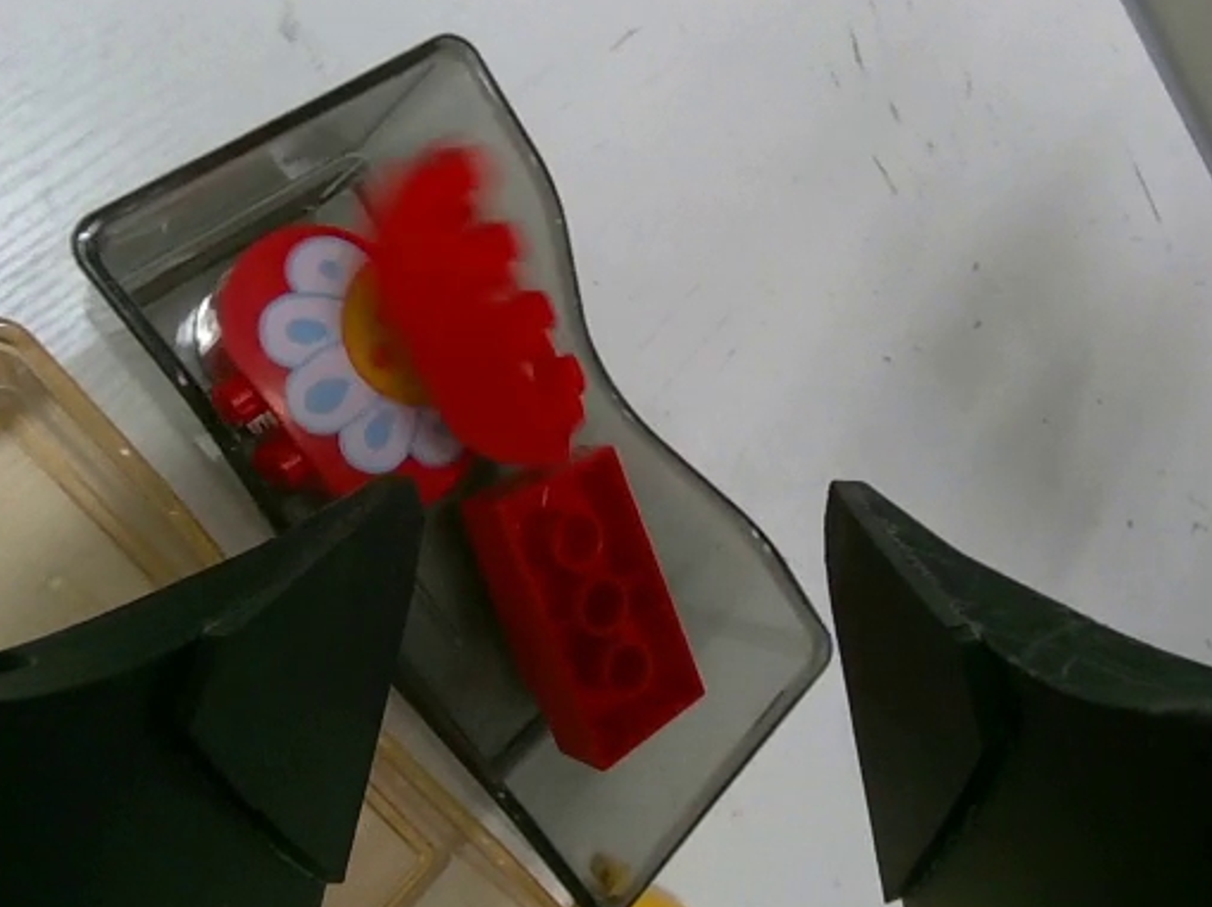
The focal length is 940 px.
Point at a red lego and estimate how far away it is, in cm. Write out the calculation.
Pixel: (582, 598)
Edge pixels: (535, 476), (637, 745)
Span in pixels = √((637 − 535)² + (745 − 476)²) = 288 px
Physical span ≈ 6.4 cm
Distance = focal length × physical span / span in pixels = 940 × 6.4 / 288 = 20.9 cm
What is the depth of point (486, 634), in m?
0.202
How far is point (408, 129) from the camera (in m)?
0.180
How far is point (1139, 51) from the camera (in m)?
0.433
